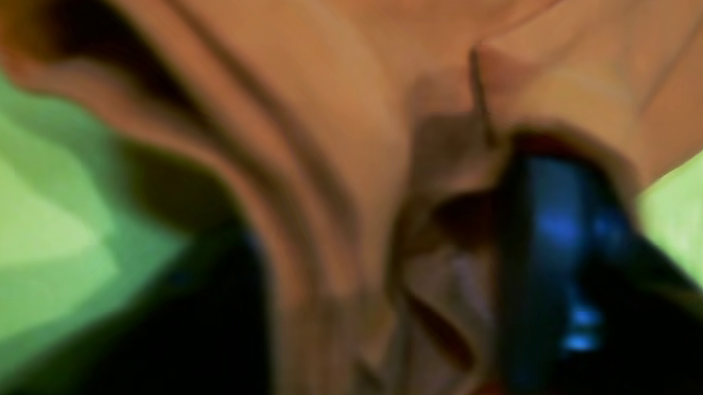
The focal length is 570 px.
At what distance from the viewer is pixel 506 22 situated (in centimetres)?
16.0

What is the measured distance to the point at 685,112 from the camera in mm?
220

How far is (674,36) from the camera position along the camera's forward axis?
0.214 m

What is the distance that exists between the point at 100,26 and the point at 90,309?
4.8cm

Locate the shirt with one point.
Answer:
(372,21)

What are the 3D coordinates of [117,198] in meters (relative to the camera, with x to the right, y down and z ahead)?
(-0.040, 0.000, 0.104)

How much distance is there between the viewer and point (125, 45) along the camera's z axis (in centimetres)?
9.6

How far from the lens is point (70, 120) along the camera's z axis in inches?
3.95

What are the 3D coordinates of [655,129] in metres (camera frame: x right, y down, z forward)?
(0.117, -0.026, 0.206)

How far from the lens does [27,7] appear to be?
9.3 cm

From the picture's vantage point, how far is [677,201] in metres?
0.232

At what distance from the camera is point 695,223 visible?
0.242 meters
